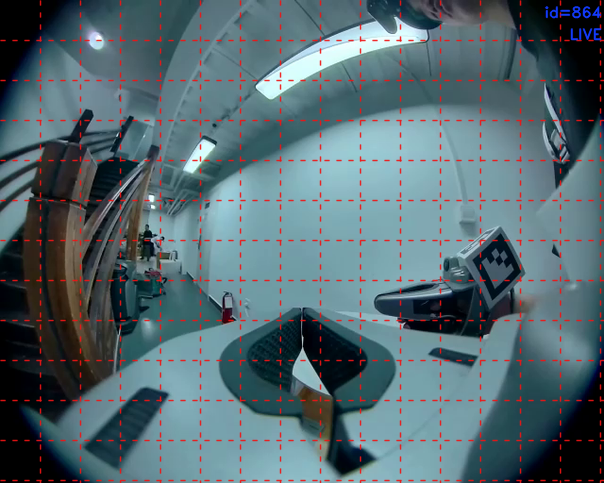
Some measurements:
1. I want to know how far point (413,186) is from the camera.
roughly 70.3 cm
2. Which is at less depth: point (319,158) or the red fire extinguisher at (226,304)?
point (319,158)
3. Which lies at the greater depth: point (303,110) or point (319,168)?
point (303,110)
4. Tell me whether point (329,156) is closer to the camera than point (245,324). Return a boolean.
false
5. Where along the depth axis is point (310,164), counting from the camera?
roughly 119.9 cm
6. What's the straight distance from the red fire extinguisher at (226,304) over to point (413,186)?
roughly 211.0 cm
